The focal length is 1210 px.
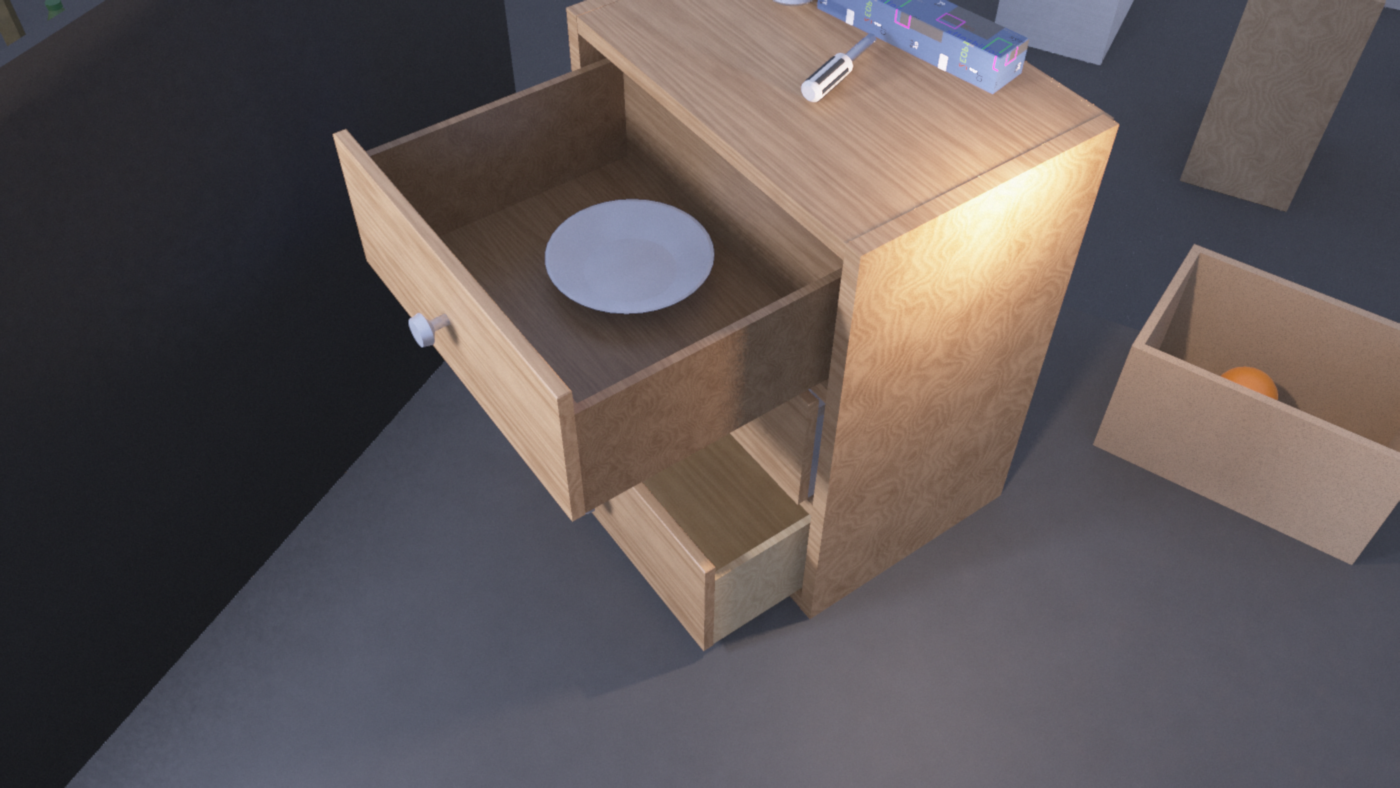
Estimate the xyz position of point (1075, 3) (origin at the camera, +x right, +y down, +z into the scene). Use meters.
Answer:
(0.929, -0.966, 3.005)

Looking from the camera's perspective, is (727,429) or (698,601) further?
(698,601)

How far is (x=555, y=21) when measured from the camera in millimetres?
3214

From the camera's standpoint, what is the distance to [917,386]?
1089 millimetres

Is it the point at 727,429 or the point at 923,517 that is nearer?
the point at 727,429

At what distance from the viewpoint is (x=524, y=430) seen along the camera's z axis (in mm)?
937

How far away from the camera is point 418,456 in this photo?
1.43 meters

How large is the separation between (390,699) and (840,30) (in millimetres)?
782

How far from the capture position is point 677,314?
1.09m

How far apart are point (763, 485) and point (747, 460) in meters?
0.04

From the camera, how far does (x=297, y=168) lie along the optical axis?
4.716 feet

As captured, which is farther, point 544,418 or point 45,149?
point 45,149

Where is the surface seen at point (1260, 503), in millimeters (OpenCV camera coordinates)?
(624, 122, 1352)

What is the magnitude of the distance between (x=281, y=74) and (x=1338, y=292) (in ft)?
7.11

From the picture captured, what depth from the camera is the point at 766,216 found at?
1.06 meters

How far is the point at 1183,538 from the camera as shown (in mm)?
1354

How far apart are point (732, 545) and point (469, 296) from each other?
52.7 centimetres

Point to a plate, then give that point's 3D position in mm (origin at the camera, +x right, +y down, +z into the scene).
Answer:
(629, 256), at (-66, -128, 1132)
